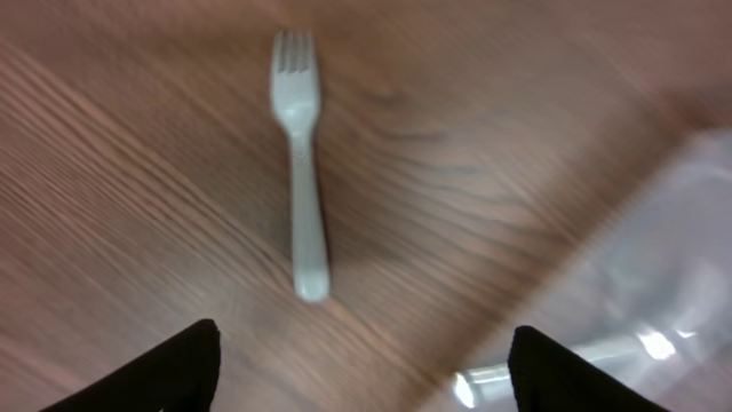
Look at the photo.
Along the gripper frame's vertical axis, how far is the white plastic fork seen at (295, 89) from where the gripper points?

up: 3.9cm

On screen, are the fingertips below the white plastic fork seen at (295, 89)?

yes

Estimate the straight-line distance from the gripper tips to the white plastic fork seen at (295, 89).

approximately 16.1cm

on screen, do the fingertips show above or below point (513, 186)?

below

